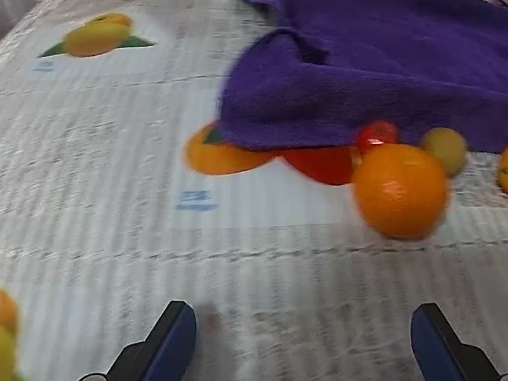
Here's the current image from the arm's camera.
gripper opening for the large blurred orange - 1.6 inches
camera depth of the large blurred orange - 5.5 inches
